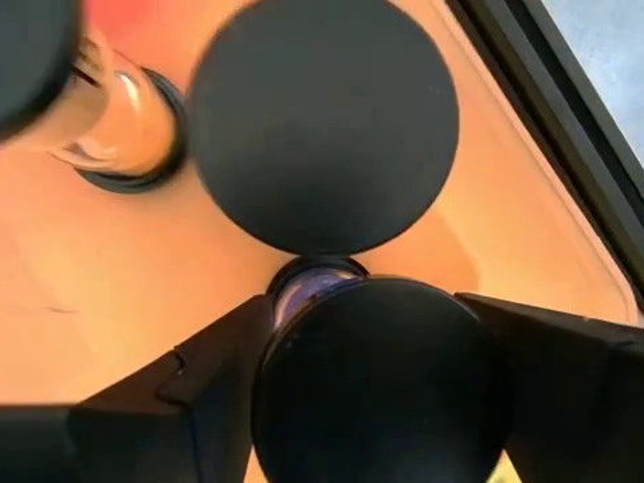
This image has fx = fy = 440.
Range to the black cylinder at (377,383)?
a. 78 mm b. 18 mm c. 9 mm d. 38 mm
a. 78 mm
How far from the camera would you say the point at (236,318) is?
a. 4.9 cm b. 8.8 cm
b. 8.8 cm
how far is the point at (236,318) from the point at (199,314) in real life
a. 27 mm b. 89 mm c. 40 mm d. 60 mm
b. 89 mm
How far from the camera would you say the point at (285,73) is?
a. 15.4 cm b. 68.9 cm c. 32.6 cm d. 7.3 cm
d. 7.3 cm
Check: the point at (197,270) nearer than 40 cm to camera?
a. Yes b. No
a. Yes
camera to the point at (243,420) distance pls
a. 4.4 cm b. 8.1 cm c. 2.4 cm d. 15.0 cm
b. 8.1 cm
